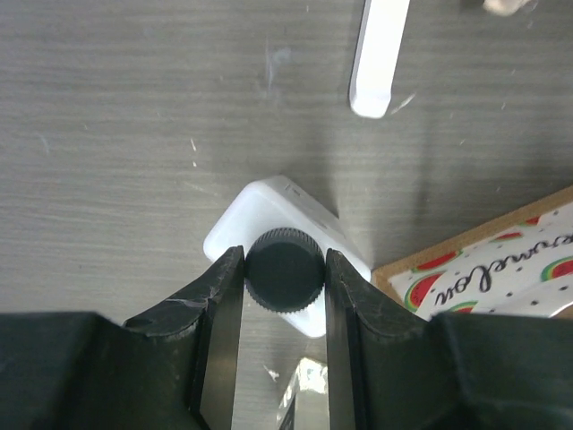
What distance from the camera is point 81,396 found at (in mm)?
36

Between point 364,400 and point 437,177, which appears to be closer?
point 364,400

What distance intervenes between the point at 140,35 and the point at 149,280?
22.7cm

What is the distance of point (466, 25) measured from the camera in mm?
282

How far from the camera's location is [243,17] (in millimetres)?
292

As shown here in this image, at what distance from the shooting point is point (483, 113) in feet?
0.97

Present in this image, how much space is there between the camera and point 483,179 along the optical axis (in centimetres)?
30.9

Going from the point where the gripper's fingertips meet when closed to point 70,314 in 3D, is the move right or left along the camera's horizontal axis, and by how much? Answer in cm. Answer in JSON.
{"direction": "left", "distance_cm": 1.9}

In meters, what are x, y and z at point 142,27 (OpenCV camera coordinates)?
(-0.123, -0.163, 0.298)

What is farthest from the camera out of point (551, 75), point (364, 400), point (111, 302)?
point (111, 302)

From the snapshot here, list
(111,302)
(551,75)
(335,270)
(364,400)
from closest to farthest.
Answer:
(364,400), (335,270), (551,75), (111,302)

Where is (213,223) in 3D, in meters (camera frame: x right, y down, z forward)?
(-0.069, 0.006, 0.334)

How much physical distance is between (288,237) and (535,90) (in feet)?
0.91

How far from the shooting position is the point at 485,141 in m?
0.30

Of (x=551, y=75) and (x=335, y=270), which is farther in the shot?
(x=551, y=75)

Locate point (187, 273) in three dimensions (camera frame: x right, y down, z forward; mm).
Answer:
(-98, 56, 348)

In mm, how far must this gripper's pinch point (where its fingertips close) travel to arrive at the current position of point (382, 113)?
181

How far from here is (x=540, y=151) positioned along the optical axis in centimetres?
30.1

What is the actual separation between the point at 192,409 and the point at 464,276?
239 mm

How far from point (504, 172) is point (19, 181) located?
0.45 meters

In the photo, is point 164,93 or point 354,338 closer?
point 354,338

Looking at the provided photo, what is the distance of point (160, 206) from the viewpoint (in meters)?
0.33

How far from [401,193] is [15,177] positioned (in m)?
0.37

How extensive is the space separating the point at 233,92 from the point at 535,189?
280 mm

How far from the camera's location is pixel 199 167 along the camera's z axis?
323 mm

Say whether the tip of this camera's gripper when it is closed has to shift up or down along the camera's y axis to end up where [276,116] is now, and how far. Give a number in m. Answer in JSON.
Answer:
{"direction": "up", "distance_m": 0.106}

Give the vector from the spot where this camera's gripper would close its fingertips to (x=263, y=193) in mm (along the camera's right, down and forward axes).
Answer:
(-8, -28, 13)
